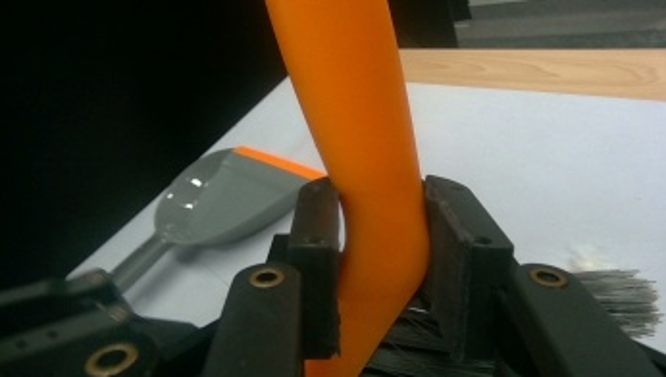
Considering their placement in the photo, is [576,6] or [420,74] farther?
[576,6]

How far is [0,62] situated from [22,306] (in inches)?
19.74

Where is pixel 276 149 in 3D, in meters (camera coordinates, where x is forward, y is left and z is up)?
(0.512, 0.069, 0.048)

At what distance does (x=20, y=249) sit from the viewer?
558 mm

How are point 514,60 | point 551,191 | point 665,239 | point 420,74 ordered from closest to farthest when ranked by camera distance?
1. point 665,239
2. point 551,191
3. point 514,60
4. point 420,74

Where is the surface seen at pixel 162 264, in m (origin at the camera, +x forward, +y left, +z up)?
(0.445, 0.179, -0.080)

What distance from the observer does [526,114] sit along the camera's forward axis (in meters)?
0.362

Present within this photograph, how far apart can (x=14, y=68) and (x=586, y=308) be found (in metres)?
0.664

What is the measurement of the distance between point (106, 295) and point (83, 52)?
1.729 ft

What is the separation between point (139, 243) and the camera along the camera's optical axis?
48.6cm

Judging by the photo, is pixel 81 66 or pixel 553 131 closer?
pixel 553 131

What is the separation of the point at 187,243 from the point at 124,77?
332 mm

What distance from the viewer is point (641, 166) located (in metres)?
0.278

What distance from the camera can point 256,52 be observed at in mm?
772

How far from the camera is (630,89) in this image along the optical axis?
35.7 centimetres

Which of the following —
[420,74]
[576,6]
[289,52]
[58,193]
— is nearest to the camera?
[289,52]

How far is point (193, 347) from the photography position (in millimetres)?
69

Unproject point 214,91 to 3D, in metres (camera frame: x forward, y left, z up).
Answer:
(0.723, 0.203, 0.167)

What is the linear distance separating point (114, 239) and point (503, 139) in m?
0.460

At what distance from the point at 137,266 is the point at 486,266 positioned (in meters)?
0.432

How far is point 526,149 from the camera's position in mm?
335

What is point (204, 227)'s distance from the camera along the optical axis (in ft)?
1.503
